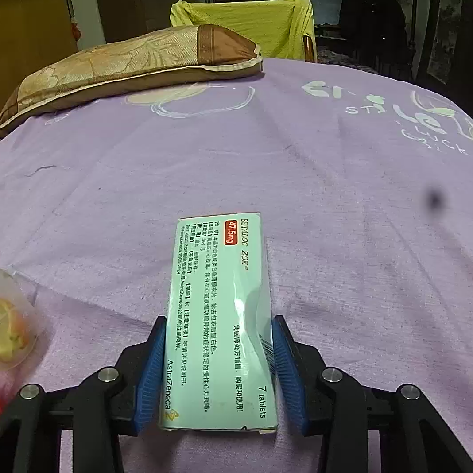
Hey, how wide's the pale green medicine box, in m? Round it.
0.04 meters
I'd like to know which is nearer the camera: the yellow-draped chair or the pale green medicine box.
the pale green medicine box
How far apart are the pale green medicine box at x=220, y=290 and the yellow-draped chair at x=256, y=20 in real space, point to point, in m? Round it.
1.12 meters
